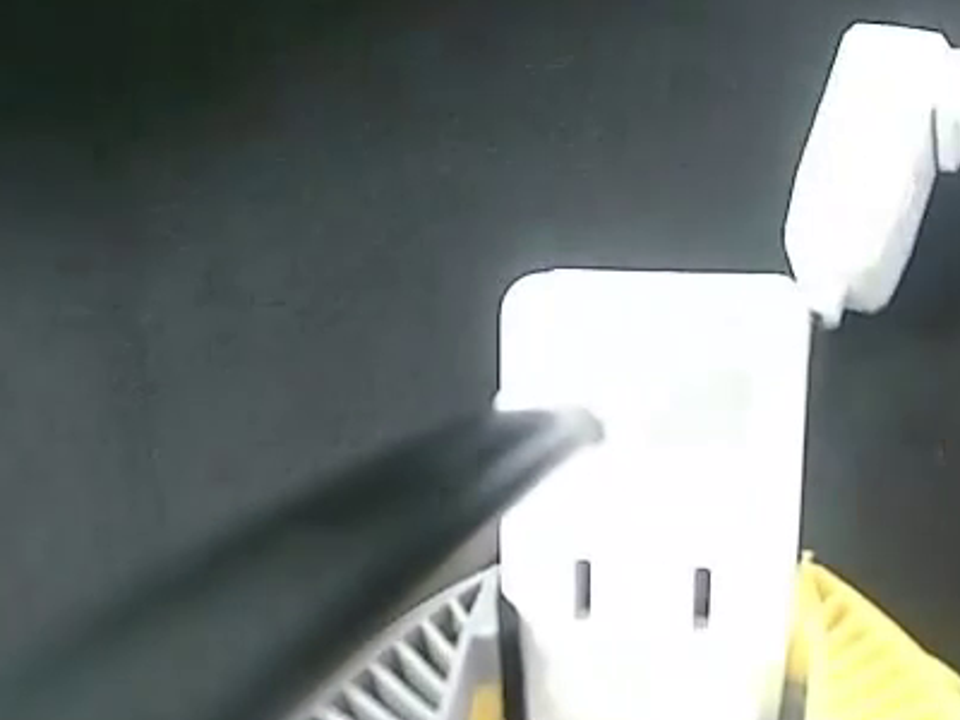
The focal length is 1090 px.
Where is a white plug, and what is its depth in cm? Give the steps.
Position in the image: (649, 558)
Opposite edges: (503, 531), (798, 540)
Span in the image = √((798 − 503)² + (540 − 531)²) = 295 px
Physical span ≈ 3.3 cm
Distance from the camera = focal length × physical span / span in the image = 1090 × 3.3 / 295 = 12.2 cm
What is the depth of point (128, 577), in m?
0.233
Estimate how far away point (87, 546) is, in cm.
23.8
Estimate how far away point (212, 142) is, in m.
0.276
